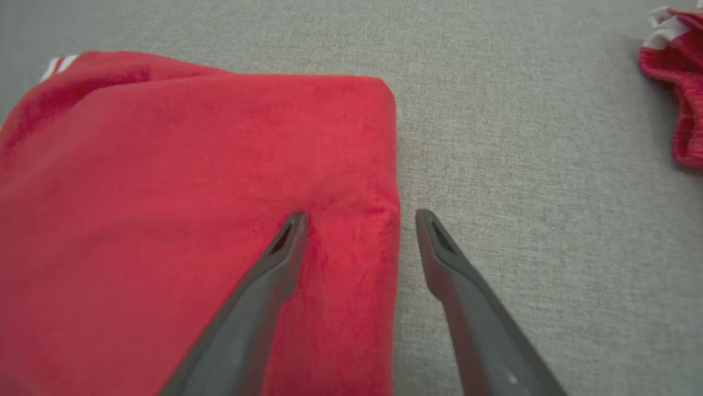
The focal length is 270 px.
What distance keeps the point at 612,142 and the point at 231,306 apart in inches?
7.74

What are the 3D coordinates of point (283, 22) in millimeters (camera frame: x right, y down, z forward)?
(-46, -122, 186)

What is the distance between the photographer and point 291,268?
3.38 inches

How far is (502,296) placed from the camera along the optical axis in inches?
4.46

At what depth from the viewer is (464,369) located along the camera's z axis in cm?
6.4

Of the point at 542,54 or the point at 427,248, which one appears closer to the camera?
the point at 427,248

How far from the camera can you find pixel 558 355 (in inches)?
4.12

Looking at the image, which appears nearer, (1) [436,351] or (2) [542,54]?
(1) [436,351]

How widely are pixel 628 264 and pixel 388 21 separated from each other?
19.4 cm

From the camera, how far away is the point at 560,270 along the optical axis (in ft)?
0.382

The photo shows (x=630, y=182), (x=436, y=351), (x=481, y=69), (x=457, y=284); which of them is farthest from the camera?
(x=481, y=69)

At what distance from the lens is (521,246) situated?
121mm

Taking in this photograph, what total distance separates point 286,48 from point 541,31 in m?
0.175

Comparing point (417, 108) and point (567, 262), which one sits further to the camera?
point (417, 108)

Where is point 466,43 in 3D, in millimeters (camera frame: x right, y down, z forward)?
(77, -102, 175)

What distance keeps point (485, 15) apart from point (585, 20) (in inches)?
3.01

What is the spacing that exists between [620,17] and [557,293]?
22.9 cm

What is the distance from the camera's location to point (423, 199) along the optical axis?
13.0 cm

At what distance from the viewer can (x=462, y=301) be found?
0.224ft

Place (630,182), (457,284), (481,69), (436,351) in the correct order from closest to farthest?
(457,284) < (436,351) < (630,182) < (481,69)

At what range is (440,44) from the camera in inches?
6.84

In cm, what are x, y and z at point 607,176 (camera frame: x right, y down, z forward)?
(13.2, -1.1, 13.3)

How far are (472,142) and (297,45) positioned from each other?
0.125 meters
